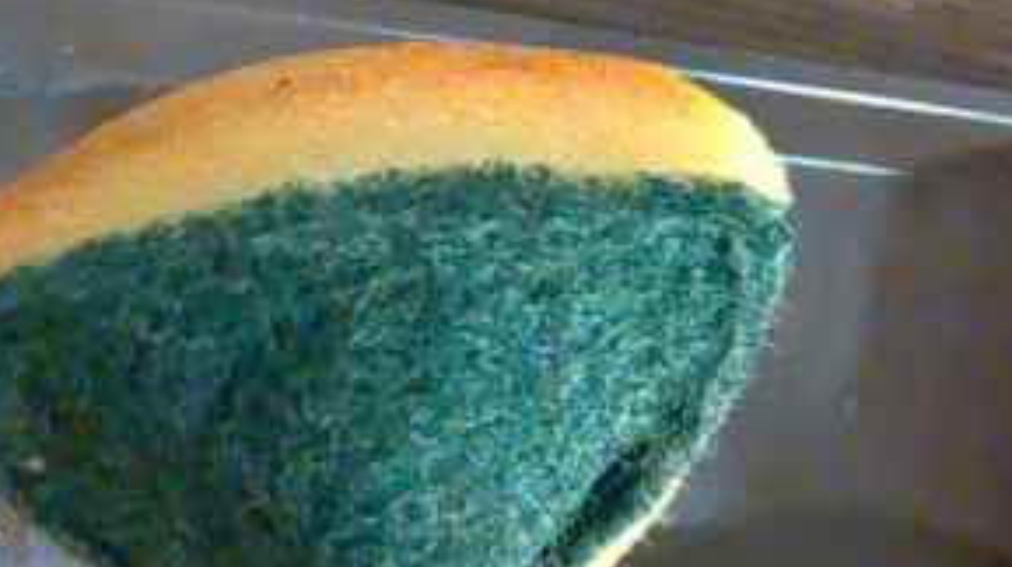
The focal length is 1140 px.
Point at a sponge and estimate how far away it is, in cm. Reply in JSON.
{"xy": [334, 334], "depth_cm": 6.8}
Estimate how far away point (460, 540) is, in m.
0.07
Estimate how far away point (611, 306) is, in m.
0.07
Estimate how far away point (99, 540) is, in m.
0.08
